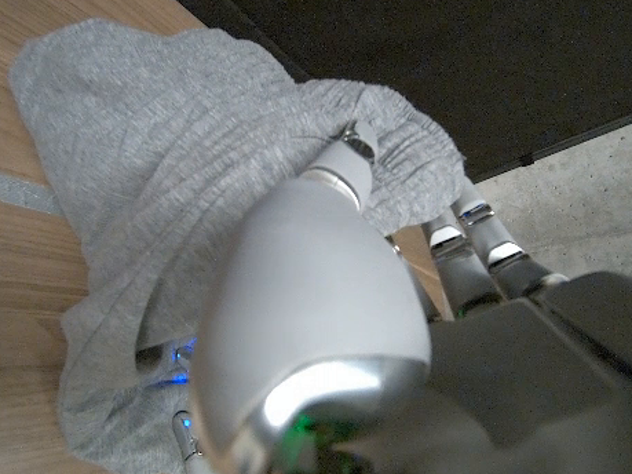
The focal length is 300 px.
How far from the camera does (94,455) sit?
20.4 cm

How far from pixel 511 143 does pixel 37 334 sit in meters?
0.734

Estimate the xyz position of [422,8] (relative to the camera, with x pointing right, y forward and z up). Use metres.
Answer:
(0.128, 0.368, 0.249)

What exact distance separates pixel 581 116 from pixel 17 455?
811 mm

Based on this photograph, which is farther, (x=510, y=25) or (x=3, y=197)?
(x=510, y=25)

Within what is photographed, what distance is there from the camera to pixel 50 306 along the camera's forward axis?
0.731ft

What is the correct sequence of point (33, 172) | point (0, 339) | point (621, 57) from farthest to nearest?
point (621, 57)
point (33, 172)
point (0, 339)

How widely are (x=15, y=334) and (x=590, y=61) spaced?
2.283 feet

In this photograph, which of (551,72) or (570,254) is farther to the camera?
(570,254)

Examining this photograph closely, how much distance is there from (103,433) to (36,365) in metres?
0.059

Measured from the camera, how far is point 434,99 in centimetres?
49.4

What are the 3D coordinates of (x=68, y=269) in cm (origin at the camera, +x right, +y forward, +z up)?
(-17.8, 23.5, -2.2)

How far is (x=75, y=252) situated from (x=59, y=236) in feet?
0.045

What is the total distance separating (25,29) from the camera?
0.257m

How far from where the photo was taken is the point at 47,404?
207mm

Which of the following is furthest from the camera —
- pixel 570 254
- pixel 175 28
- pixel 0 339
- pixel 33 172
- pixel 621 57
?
pixel 570 254

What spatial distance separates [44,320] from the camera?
0.218 meters

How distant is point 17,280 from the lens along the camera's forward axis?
0.704 ft

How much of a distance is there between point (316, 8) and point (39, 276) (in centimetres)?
36.5

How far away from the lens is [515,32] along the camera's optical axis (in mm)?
390

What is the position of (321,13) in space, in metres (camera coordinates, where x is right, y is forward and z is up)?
(0.008, 0.378, 0.245)

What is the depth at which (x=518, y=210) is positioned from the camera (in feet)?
2.509
